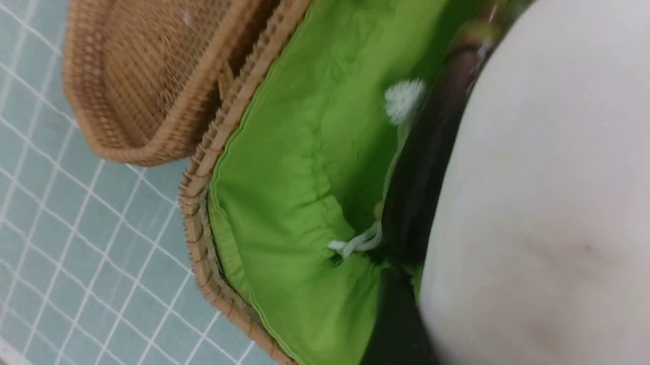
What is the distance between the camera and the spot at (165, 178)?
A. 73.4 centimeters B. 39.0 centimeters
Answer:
B
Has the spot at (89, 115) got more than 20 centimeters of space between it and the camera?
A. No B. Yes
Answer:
B
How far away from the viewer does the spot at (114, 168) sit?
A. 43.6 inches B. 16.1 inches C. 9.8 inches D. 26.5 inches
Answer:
B
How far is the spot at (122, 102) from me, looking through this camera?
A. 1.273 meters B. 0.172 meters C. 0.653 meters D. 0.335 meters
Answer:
D
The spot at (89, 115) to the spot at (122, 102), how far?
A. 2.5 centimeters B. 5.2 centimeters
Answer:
A
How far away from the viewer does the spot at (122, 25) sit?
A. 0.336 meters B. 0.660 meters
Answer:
A
